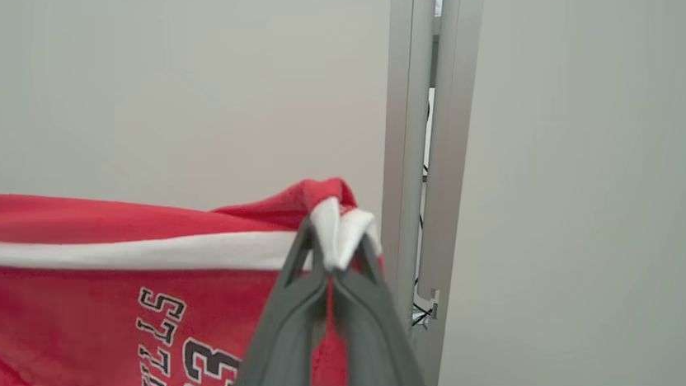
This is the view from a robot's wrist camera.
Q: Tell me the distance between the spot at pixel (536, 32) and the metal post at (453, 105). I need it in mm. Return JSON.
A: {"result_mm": 82}
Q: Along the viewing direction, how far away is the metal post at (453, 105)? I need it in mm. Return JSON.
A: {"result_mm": 347}
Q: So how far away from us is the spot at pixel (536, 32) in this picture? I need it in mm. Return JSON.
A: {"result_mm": 309}
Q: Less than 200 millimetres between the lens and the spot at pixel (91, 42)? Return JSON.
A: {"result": false}
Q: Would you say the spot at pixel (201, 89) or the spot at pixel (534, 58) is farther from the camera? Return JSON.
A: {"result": "spot at pixel (201, 89)"}
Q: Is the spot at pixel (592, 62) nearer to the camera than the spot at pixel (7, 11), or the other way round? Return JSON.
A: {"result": "spot at pixel (592, 62)"}
